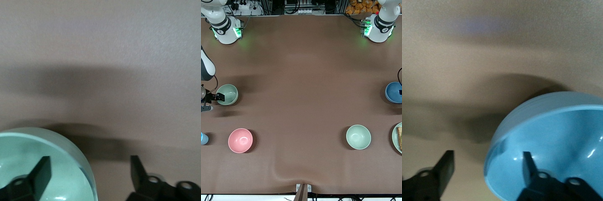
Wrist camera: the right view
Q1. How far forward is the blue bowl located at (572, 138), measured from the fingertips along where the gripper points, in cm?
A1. Around 1.7 cm to go.

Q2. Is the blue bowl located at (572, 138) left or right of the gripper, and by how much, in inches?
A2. Best guess: 3.6 in to the right.

